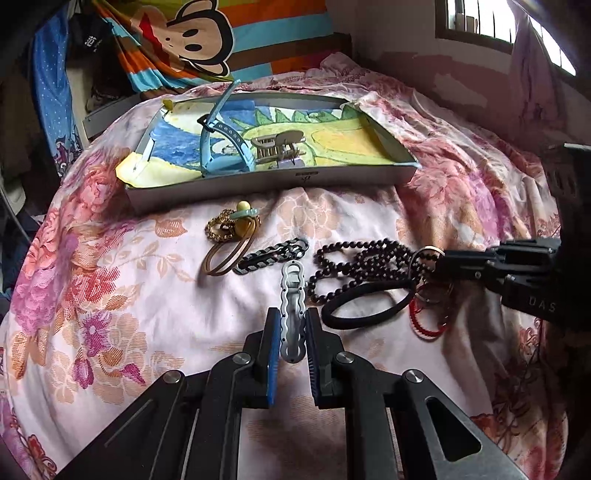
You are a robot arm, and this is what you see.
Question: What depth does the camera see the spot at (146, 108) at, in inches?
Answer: about 14.8 inches

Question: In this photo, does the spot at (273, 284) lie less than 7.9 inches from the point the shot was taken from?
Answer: yes

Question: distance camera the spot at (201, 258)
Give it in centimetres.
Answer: about 17.1 centimetres

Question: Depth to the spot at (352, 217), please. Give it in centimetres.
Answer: about 21.5 centimetres

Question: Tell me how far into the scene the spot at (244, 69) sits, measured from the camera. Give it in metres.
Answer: about 1.094 metres

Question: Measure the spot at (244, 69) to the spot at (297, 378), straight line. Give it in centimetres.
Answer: about 166.4 centimetres

